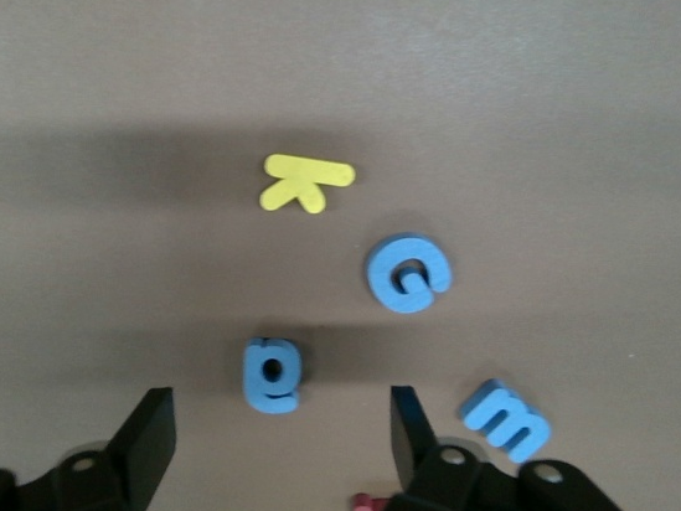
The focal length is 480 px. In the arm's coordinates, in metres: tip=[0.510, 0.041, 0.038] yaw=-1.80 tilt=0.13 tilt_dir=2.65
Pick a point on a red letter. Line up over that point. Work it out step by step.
Red letter: at (370, 507)
Spot straight below the gripper: (289, 350)
Error right in the image ≈ 0.036 m
Error up in the image ≈ -0.084 m
Image right, in the arm's axes = (cos(yaw), sin(yaw)) = (cos(-1.80), sin(-1.80)) = (-0.227, -0.974)
Image up, in the arm's axes = (-sin(yaw), cos(yaw)) = (0.974, -0.227)
Move = error right · image right + error up · image up = 0.036 · (-0.227, -0.974) + (-0.084) · (0.974, -0.227) = (-0.090, -0.016) m
Target = tip + move = (0.510, 0.041) + (-0.090, -0.016) = (0.420, 0.025) m
Length of the move = √((-0.090)² + (-0.016)²) = 0.091 m
Already lined up (within 0.02 m)? 0.091 ≥ 0.02, so no
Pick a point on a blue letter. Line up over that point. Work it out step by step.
Blue letter: at (273, 372)
Spot straight below the gripper: (289, 350)
Error right in the image ≈ -0.008 m
Error up in the image ≈ -0.014 m
Image right, in the arm's axes = (cos(yaw), sin(yaw)) = (cos(-1.80), sin(-1.80)) = (-0.227, -0.974)
Image up, in the arm's axes = (-sin(yaw), cos(yaw)) = (0.974, -0.227)
Move = error right · image right + error up · image up = -0.008 · (-0.227, -0.974) + (-0.014) · (0.974, -0.227) = (-0.012, 0.011) m
Target = tip + move = (0.510, 0.041) + (-0.012, 0.011) = (0.498, 0.052) m
Length of the move = √((-0.012)² + 0.011²) = 0.016 m
Already lined up (within 0.02 m)? 0.016 < 0.02, so yes
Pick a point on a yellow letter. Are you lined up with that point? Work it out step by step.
Yellow letter: at (305, 182)
Spot straight below the gripper: (289, 350)
Error right in the image ≈ 0.008 m
Error up in the image ≈ 0.071 m
Image right, in the arm's axes = (cos(yaw), sin(yaw)) = (cos(-1.80), sin(-1.80)) = (-0.227, -0.974)
Image up, in the arm's axes = (-sin(yaw), cos(yaw)) = (0.974, -0.227)
Move = error right · image right + error up · image up = 0.008 · (-0.227, -0.974) + 0.071 · (0.974, -0.227) = (0.067, -0.024) m
Target = tip + move = (0.510, 0.041) + (0.067, -0.024) = (0.577, 0.017) m
Length of the move = √(0.067² + (-0.024)²) = 0.071 m
Lined up (within 0.02 m)? 0.071 ≥ 0.02, so no
